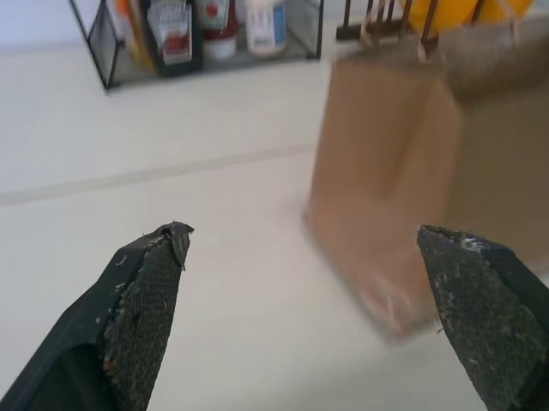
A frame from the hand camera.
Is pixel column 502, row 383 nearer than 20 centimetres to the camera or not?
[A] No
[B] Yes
[B] Yes
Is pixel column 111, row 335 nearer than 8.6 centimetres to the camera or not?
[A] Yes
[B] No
[A] Yes
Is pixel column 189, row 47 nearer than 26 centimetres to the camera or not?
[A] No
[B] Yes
[A] No
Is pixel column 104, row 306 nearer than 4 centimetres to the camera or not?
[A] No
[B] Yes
[A] No
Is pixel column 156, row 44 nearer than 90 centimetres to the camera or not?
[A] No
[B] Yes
[B] Yes
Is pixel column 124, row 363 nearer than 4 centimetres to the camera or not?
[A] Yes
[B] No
[B] No
